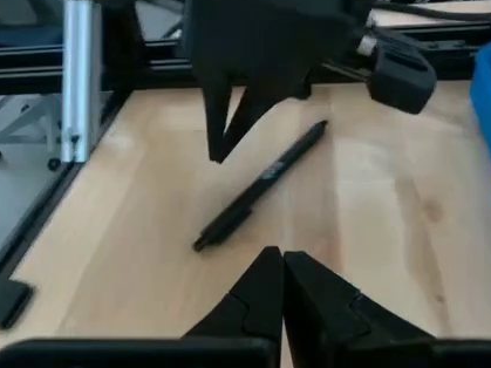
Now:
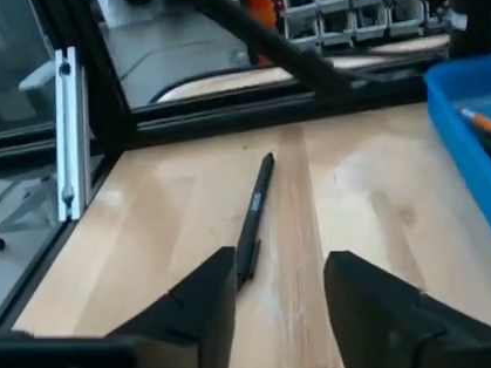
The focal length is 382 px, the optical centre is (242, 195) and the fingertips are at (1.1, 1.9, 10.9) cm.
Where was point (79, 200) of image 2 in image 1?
[85, 142]
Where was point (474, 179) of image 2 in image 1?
out of view
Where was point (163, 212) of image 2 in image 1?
[175, 165]
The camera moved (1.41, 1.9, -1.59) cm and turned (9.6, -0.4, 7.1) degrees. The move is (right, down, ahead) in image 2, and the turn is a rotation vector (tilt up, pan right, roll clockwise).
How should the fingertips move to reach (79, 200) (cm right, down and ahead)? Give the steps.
Same point in image 1: (85, 142)
Lens distortion: small
With the camera's turn undone = (85, 142) rotated by (-9.6, 0.4, -7.1) degrees = (88, 226)
Disparity in y = 226 - 200 = 26 px
Pixels from centre = 226 - 195 = 31 px
Depth = (focal length * move down - pixels from centre * move ahead) / disparity = (382 * 1.9 - 31 * (-1.59)) / 26 = (725.8 - (-49.29)) / 26 = 775.09 / 26 = 29.8 cm
Right of the camera = (x - centre x) * depth / focal length = (79 - 242) * 29.8 / 382 = -12.7 cm
Down from the camera = (y - centre y) * depth / focal length = (200 - 195) * 29.8 / 382 = 0.4 cm
Offset = (right, down, depth) - fingertips = (-12.7, 0.4, 29.8) - (1.1, 1.9, 10.9) = (-13.8, -1.5, 18.9) cm
Would closing now pinch that exact spot? no
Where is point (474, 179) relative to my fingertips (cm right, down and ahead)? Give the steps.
Same point in image 1: out of view, so can't triangulate
Depth ~ 21.7 cm
Right of the camera = (x - centre x) * depth / focal length = (474 - 242) * 21.7 / 382 = 13.2 cm
Down from the camera = (y - centre y) * depth / focal length = (179 - 195) * 21.7 / 382 = -0.9 cm
Offset = (right, down, depth) - fingertips = (13.2, -0.9, 21.7) - (1.1, 1.9, 10.9) = (12.1, -2.8, 10.8) cm
Would closing now pinch that exact spot? no
